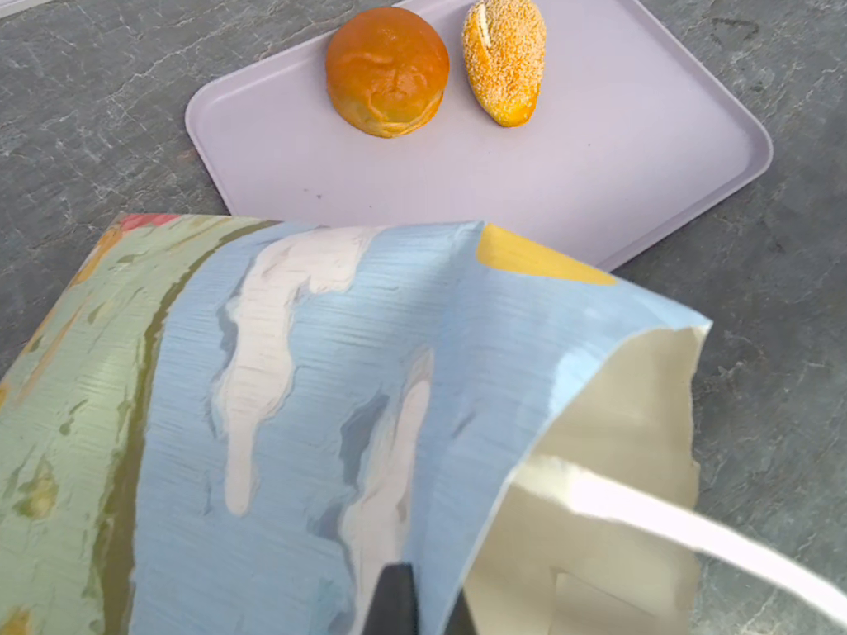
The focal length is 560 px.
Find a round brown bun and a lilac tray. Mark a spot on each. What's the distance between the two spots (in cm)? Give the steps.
Round brown bun: pixel (389, 62), depth ≈ 39.0 cm
Lilac tray: pixel (641, 144), depth ≈ 42.8 cm
Offset in the image plane ≈ 19.8 cm
Depth offset = 42.8 - 39.0 = 3.8 cm
Straight-line distance = sqrt(offset in the image plane^2 + depth offset^2) = sqrt(19.8^2 + 3.8^2) = 20.2 cm
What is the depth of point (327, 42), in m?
0.450
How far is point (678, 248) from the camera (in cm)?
39.7
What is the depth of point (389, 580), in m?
0.086
